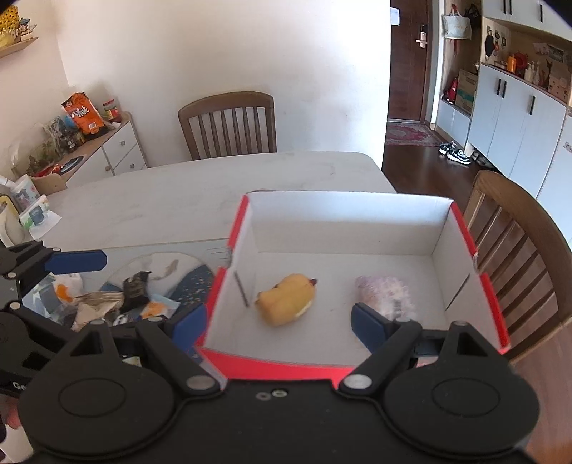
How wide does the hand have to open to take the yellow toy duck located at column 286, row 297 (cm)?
4.7 centimeters
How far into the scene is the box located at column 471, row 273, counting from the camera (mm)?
243 millimeters
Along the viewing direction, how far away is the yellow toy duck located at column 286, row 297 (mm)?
301 millimeters
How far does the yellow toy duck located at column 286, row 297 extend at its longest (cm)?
7.9 centimeters
